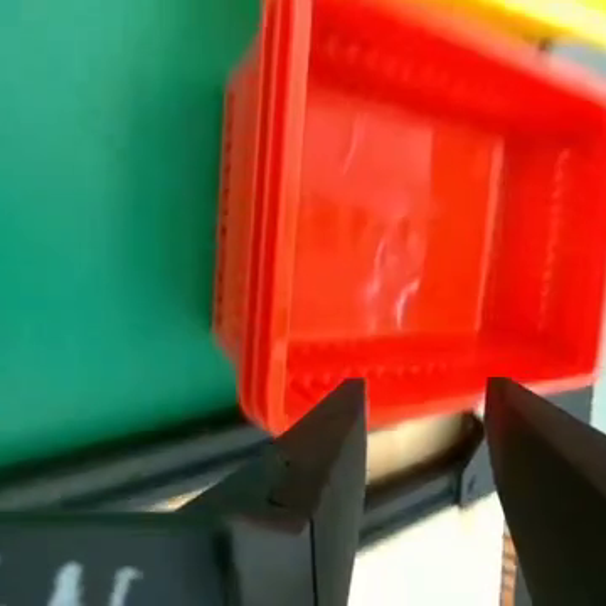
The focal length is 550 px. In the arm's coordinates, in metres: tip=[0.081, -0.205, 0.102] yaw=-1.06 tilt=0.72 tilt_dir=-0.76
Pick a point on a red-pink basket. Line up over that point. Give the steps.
Red-pink basket: pixel (419, 219)
Where the gripper would land: (212, 325)
Gap right in the image ≈ 0.094 m
Gap up in the image ≈ 0.035 m
Image right, in the arm's axes = (cos(yaw), sin(yaw)) = (cos(-1.06), sin(-1.06)) = (0.489, -0.872)
Image up, in the arm's axes = (-sin(yaw), cos(yaw)) = (0.872, 0.489)
Move = gap right × image right + gap up × image up = 0.094 × (0.489, -0.872) + 0.035 × (0.872, 0.489) = (0.076, -0.065) m
Target = tip + move = (0.081, -0.205) + (0.076, -0.065) = (0.157, -0.270) m
Length of the move = √(0.076² + (-0.065)²) = 0.100 m
Lined up before moving (within 0.02 m)? 0.100 ≥ 0.02, so no
